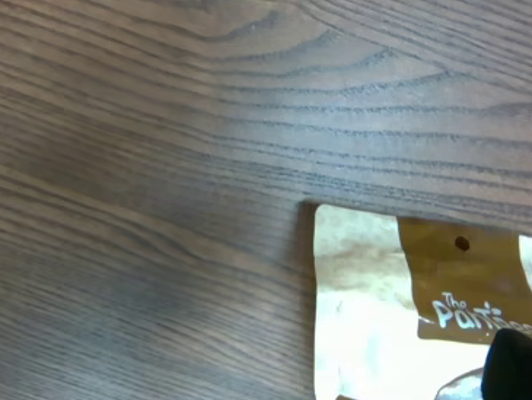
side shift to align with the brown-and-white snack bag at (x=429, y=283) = 4.5 inches to the right
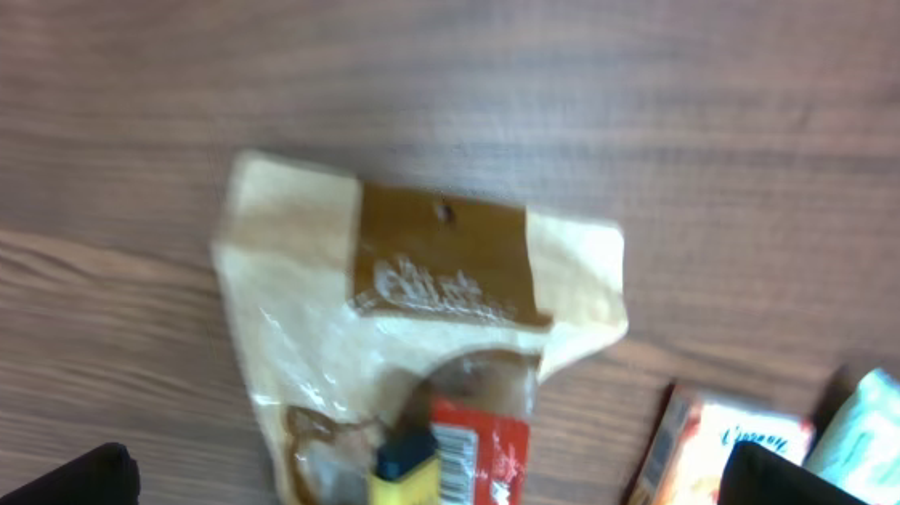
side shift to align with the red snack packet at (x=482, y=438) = 0.9 inches to the right
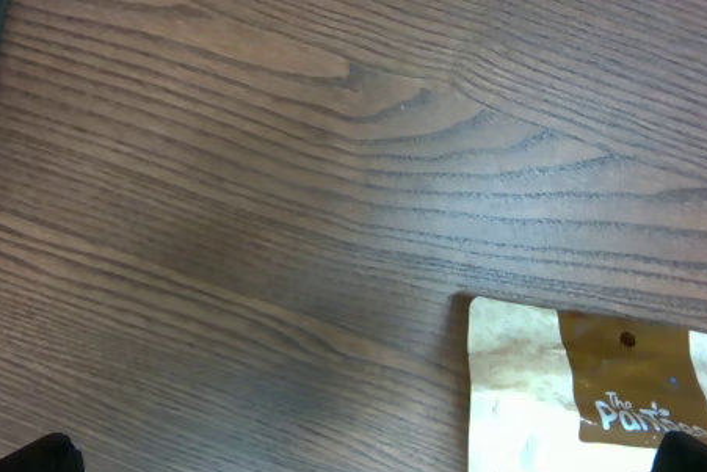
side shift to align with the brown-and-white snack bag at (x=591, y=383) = 4.5 inches to the right
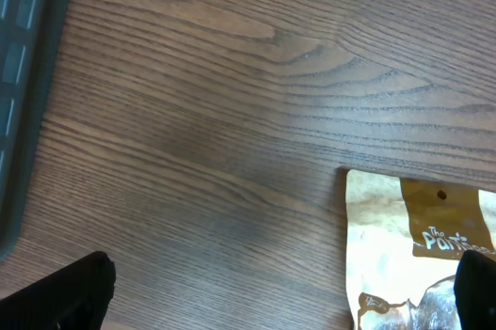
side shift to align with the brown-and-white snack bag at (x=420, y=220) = 4.5 inches to the right
